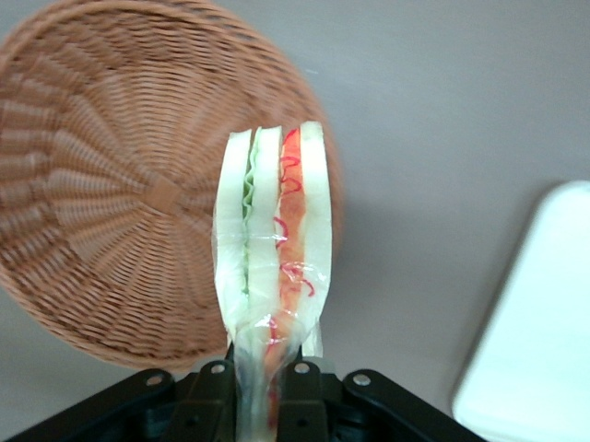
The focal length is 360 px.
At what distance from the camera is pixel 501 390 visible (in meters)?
0.354

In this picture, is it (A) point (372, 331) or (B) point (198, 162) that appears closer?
(B) point (198, 162)

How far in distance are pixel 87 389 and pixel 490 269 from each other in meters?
0.423

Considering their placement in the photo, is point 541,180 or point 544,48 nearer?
point 544,48

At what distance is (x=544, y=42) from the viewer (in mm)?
285

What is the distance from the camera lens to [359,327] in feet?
1.139

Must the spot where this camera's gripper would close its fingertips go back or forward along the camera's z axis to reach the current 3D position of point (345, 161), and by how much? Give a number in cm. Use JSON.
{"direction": "forward", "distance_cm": 14.8}

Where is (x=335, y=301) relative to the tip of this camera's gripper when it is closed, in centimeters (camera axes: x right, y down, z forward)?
(4.8, 2.0, 17.8)

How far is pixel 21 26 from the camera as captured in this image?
0.243 meters

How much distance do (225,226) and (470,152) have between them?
0.250 meters

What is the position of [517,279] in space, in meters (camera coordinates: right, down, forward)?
(0.203, 0.049, 0.327)

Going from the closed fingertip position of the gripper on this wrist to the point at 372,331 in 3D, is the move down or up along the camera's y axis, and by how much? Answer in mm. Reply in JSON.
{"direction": "down", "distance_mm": 51}

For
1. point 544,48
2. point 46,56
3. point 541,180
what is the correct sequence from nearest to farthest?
point 46,56
point 544,48
point 541,180

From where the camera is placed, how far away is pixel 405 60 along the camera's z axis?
291 mm

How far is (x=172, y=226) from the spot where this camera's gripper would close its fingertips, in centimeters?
19.3

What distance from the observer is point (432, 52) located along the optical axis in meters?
0.289

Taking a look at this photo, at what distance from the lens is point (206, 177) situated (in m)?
0.307

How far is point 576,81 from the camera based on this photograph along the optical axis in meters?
0.291

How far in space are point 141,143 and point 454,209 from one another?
0.913 feet

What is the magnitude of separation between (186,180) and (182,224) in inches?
1.58

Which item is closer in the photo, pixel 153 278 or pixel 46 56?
pixel 46 56

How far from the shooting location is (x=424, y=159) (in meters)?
0.309

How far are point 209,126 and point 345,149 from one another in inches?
4.57

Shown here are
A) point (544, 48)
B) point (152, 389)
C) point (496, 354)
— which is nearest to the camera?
point (152, 389)

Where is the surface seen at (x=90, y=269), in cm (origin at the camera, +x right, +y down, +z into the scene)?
(-19.1, 4.0, 32.9)

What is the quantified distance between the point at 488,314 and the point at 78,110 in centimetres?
40.8

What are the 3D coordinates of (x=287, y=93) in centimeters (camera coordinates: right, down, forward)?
(-0.7, -9.2, 24.9)
